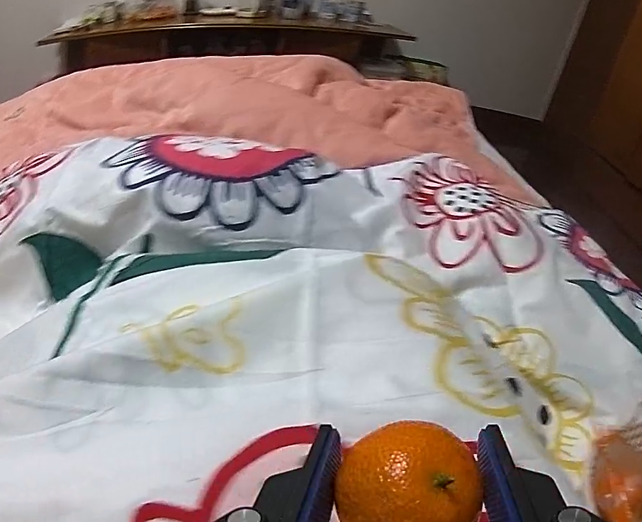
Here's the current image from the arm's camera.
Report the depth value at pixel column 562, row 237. About 57.6 centimetres.
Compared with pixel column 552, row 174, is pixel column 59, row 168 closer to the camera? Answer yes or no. Yes.
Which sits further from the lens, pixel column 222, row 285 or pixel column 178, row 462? Pixel column 222, row 285.
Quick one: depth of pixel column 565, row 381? About 32.6 centimetres.
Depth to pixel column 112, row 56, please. About 191.8 centimetres.
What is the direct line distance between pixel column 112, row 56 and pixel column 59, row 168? About 199.1 centimetres.
